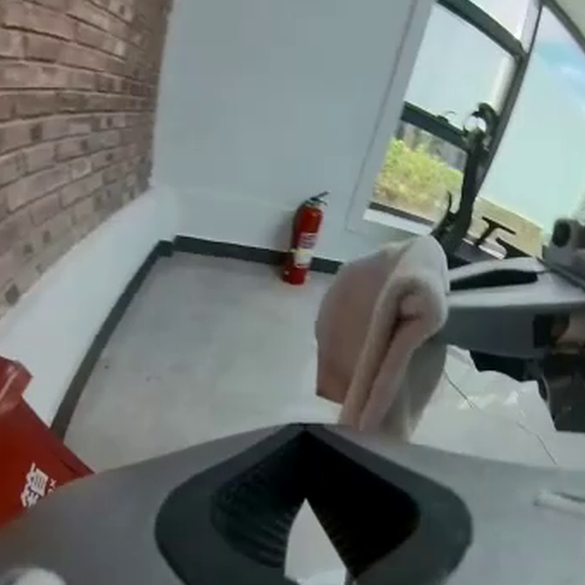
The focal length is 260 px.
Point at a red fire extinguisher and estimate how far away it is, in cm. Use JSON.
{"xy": [309, 215], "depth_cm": 117.9}
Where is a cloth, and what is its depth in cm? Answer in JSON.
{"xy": [378, 362], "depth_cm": 13.0}
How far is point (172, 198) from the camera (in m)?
1.202
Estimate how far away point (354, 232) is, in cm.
144.9
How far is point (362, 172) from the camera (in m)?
1.254
